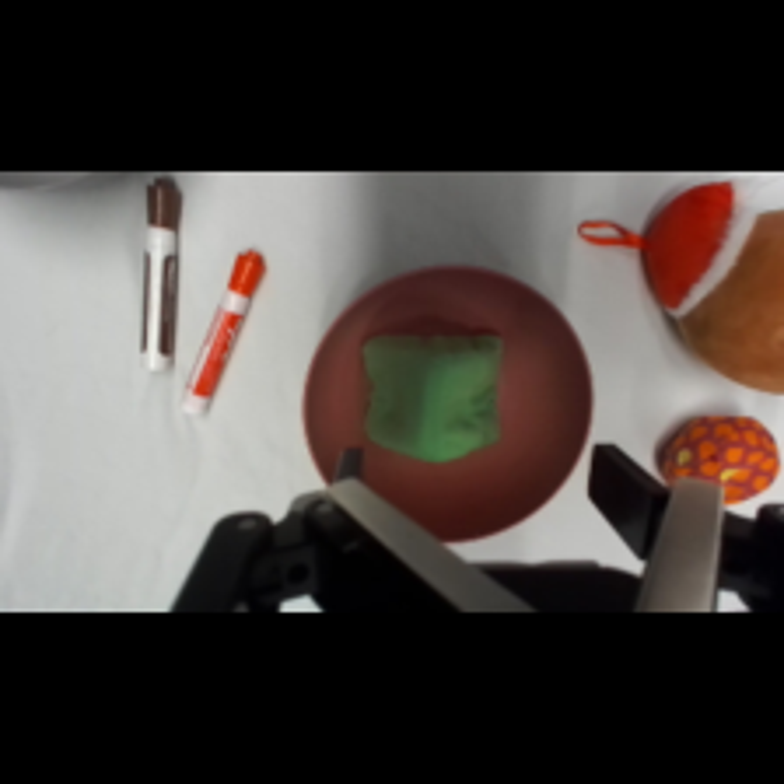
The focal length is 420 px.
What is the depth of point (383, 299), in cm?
25.2
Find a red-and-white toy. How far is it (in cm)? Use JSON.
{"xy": [698, 246], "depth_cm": 25.0}
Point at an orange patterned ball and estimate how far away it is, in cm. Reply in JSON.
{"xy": [719, 456], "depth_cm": 28.5}
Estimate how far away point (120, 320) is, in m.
0.30
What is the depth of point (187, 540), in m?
0.35
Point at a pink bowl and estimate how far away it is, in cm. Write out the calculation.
Location: (544, 358)
Edges: (326, 332), (576, 458)
Span in the image = sqrt((576 - 326)^2 + (458 - 332)^2) = 280 px
True span: about 17.6 cm
Depth = focal length * true span / span in the image = 420 * 17.6 / 280 = 26.4 cm
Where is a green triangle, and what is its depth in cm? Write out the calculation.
Location: (435, 397)
Edges: (369, 399), (495, 399)
Span in the image = 495 - 369 = 126 px
True span: about 8.6 cm
Depth = focal length * true span / span in the image = 420 * 8.6 / 126 = 28.7 cm
